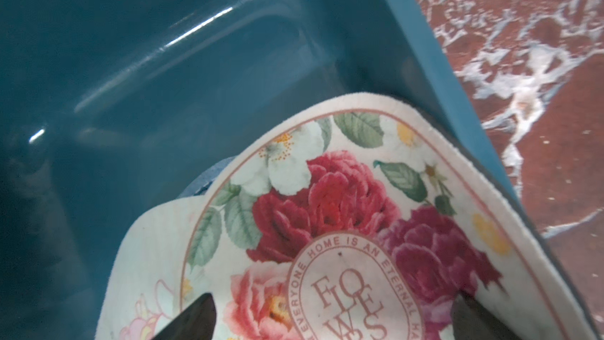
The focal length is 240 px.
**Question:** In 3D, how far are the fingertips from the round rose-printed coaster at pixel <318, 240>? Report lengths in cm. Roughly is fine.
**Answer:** approximately 2 cm

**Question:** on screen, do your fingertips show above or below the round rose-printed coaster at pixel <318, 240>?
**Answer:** below

